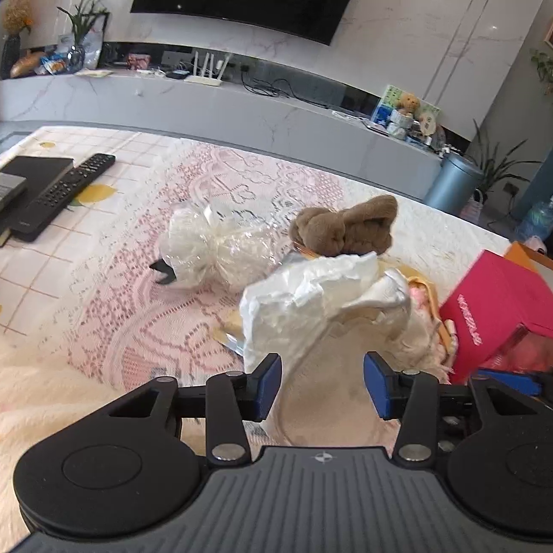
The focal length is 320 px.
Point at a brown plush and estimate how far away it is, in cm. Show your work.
Location: (347, 228)
Endpoints: (289, 228), (392, 224)
Size in pixels = sqrt((392 - 289)^2 + (228 - 224)^2) = 103 px
Physical size: about 12.3 cm
Depth = focal length * physical size / size in pixels = 320 * 12.3 / 103 = 38.2 cm
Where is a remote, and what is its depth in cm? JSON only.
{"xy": [62, 192], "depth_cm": 29.0}
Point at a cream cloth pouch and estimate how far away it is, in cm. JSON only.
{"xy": [322, 306], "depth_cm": 18.8}
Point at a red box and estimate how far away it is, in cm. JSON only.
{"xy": [505, 315], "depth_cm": 25.7}
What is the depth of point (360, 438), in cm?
23.1
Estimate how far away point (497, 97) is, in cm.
164.1
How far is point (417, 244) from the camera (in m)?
0.515
